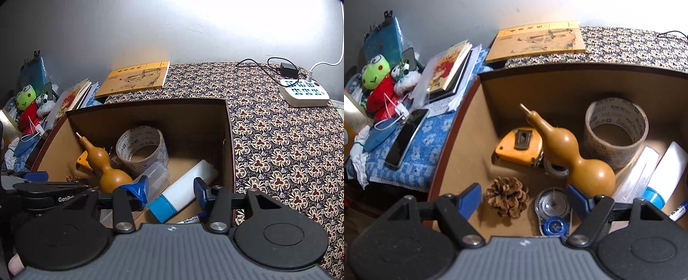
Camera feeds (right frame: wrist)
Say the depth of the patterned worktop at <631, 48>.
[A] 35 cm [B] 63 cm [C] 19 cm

A

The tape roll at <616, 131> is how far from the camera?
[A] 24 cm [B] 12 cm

A

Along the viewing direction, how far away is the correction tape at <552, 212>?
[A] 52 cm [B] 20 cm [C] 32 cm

B

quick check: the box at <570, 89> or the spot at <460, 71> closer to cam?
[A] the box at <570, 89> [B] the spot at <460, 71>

A

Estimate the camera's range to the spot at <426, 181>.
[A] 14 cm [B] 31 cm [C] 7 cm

B

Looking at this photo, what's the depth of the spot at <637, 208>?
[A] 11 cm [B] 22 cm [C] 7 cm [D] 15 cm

C

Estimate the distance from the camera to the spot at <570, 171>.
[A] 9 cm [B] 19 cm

B

